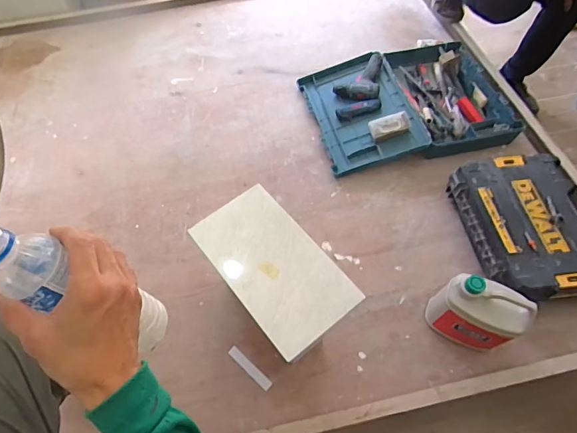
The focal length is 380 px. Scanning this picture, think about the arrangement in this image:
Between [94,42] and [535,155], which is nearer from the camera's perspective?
[535,155]

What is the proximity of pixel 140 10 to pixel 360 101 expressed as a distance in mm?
1182

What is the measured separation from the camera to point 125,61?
1560 millimetres

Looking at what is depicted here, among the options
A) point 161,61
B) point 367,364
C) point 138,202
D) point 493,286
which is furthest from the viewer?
point 161,61

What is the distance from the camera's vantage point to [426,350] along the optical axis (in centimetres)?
102.9

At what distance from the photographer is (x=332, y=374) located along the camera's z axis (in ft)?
3.221

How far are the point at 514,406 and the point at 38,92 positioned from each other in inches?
79.27

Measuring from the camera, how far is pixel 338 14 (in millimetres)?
1749

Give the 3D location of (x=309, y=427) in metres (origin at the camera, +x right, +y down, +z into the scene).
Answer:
(0.044, 0.472, 0.876)

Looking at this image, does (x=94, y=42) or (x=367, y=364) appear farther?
(x=94, y=42)

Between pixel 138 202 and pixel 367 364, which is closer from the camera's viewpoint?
pixel 367 364

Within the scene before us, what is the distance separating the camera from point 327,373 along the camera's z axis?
0.983 meters

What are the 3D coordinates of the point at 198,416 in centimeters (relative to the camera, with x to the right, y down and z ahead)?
(-22.7, 49.6, 94.3)

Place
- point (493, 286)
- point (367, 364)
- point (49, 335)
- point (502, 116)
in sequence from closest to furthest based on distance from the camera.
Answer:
1. point (49, 335)
2. point (493, 286)
3. point (367, 364)
4. point (502, 116)

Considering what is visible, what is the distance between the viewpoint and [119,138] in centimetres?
135.8

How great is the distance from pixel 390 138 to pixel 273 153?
392mm

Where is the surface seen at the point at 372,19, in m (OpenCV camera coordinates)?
(0.355, -0.855, 1.699)

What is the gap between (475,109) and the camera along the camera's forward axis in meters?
1.405

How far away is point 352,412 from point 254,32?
153.4 centimetres

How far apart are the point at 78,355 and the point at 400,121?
3.944ft

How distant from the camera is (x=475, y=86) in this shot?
144.3cm

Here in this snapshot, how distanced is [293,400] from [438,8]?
5.355 feet

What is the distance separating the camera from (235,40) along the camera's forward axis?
1.671m
